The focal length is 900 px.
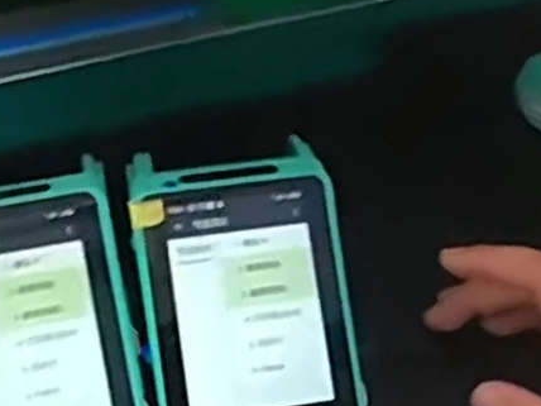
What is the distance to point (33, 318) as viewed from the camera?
0.317 m

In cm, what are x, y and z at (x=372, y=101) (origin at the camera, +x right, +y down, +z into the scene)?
(4.3, -4.2, 38.7)

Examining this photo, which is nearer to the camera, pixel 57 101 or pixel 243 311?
pixel 243 311

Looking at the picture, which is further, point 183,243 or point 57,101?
point 57,101

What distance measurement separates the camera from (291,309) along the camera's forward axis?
0.329 metres

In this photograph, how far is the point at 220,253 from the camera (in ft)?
1.086

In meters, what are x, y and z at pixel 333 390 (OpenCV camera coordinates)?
(0.023, 0.068, 0.323)

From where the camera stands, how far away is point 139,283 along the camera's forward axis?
1.068ft

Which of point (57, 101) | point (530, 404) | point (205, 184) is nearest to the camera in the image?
point (530, 404)

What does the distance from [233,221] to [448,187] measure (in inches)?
3.97

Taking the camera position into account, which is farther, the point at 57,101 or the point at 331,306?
the point at 57,101

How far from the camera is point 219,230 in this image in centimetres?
33.2

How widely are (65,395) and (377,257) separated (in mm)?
139

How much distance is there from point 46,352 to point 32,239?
4.1 cm

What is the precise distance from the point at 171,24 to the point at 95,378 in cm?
20.6

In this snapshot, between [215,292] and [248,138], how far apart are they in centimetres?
9.1

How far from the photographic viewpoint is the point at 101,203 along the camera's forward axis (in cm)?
32.9

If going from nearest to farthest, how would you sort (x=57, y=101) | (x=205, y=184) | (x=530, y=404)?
(x=530, y=404) < (x=205, y=184) < (x=57, y=101)

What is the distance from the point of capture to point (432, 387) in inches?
14.04

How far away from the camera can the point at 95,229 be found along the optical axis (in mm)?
326

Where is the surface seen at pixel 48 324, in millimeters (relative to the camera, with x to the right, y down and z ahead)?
(-79, 43, 317)

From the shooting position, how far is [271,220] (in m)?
0.336
